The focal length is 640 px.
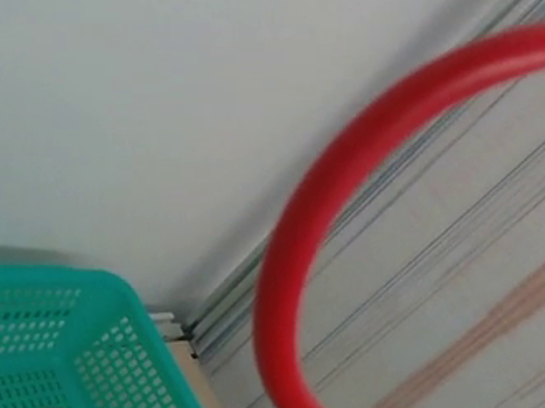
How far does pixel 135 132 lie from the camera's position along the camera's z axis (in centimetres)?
64.0

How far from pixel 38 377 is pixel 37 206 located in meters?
0.172

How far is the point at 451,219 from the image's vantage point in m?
0.731

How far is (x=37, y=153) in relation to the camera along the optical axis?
23.50 inches

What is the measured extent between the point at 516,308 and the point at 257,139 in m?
0.349

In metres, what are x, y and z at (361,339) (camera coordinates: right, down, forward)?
(0.111, 0.169, 0.782)

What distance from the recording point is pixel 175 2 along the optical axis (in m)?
0.546

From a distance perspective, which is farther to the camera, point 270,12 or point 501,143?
point 501,143

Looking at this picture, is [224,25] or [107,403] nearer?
[224,25]

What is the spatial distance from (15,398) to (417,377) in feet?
1.398

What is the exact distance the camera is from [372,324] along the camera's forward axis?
77.5 cm

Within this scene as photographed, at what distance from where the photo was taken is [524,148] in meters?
0.690

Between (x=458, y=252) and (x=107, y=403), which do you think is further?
(x=458, y=252)

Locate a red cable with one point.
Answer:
[284,298]

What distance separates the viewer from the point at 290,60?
2.221 ft

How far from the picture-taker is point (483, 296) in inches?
27.55

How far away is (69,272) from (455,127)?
0.446 metres

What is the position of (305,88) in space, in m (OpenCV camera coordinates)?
(0.039, -0.127, 0.725)
